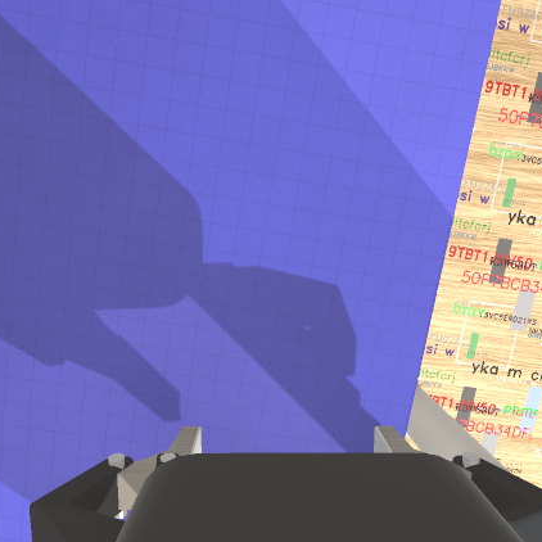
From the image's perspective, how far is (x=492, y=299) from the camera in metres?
0.986

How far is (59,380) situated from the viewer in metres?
0.157

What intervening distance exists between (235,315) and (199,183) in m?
0.048

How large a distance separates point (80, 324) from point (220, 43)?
0.106 m

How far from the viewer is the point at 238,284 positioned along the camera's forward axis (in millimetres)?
157

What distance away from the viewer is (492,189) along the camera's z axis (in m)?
0.960

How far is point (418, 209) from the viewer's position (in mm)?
158

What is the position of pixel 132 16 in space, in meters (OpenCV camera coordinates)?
(-0.044, -0.081, 0.146)

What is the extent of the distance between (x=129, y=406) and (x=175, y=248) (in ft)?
0.200

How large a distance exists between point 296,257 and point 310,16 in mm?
78

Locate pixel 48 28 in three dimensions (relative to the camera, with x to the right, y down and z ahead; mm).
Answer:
(-71, -77, 145)

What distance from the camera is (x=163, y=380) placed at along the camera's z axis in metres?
0.159

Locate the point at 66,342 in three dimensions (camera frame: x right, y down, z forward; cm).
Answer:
(-7.4, 2.6, 15.6)

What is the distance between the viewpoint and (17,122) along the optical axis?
0.147 m

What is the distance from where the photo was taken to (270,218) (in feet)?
0.509

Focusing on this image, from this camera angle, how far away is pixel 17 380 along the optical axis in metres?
0.156

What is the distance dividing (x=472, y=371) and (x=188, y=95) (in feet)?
3.349
